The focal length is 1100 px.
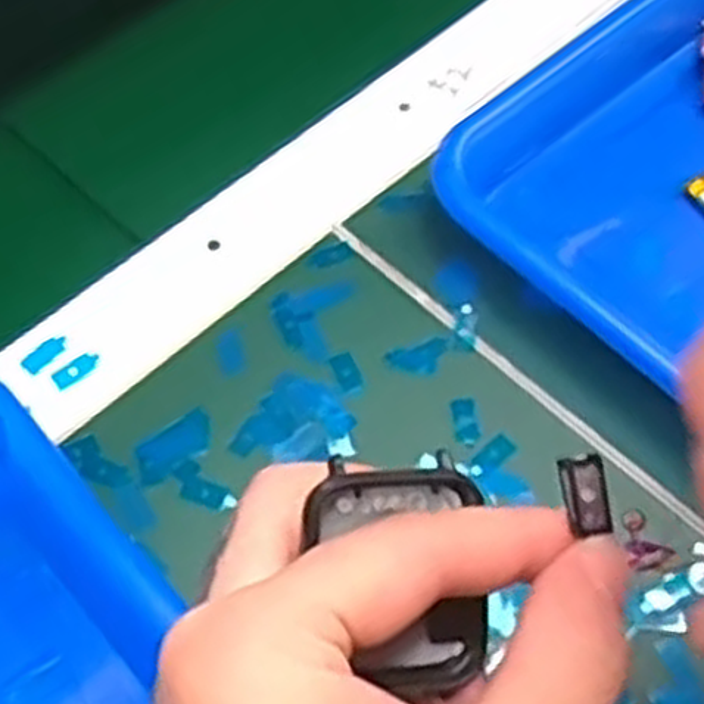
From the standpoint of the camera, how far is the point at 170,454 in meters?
0.350

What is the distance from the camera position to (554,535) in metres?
0.213

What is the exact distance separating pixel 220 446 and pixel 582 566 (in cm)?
16.6

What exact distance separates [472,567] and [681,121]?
0.920 ft

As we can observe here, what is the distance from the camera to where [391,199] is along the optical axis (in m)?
0.404

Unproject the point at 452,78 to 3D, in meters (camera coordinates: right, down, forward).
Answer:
(0.040, -0.109, 0.436)

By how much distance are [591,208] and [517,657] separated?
23.8 cm

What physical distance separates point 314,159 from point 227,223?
4.4 centimetres

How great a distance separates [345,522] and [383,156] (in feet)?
0.712

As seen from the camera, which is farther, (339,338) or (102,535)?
(339,338)

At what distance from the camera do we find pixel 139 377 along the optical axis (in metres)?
0.363

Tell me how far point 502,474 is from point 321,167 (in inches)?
5.35

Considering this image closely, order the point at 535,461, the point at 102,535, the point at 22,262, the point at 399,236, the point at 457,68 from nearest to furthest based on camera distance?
the point at 102,535 < the point at 535,461 < the point at 399,236 < the point at 457,68 < the point at 22,262

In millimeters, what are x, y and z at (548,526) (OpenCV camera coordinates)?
(38, 33, 214)

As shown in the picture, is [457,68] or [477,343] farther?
[457,68]

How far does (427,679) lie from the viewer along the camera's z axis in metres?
0.228

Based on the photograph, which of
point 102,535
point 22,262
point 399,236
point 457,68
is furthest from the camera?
point 22,262

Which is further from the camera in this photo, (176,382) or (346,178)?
(346,178)

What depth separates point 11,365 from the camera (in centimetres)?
36.2

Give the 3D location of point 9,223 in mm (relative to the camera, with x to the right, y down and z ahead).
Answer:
(-247, -93, 779)

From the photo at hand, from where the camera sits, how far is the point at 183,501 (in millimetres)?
343

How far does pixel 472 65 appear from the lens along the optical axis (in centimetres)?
43.9

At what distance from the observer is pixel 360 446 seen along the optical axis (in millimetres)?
357
